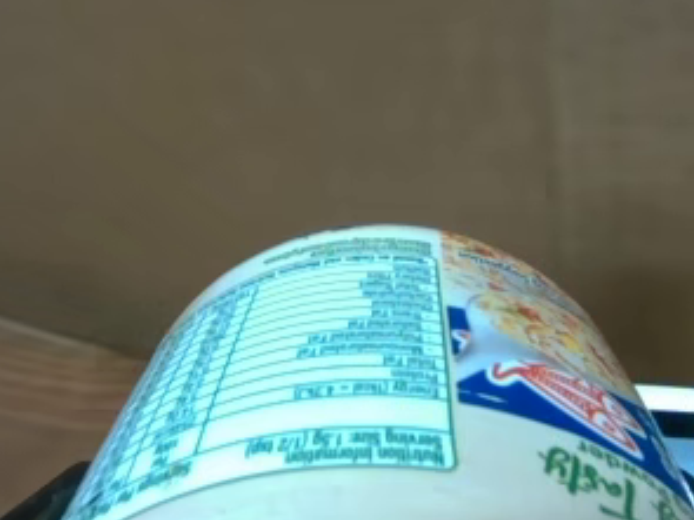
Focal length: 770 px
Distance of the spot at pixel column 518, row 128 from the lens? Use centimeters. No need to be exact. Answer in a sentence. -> The spot at pixel column 518, row 128 has a depth from the camera of 21 cm.
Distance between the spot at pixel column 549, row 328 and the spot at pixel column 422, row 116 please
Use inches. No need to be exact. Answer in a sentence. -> The direct distance between the spot at pixel column 549, row 328 and the spot at pixel column 422, row 116 works out to 6 in.
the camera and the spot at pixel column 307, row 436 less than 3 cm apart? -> No.
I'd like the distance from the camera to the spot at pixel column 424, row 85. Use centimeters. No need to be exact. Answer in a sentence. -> The spot at pixel column 424, row 85 has a depth from the camera of 22 cm.
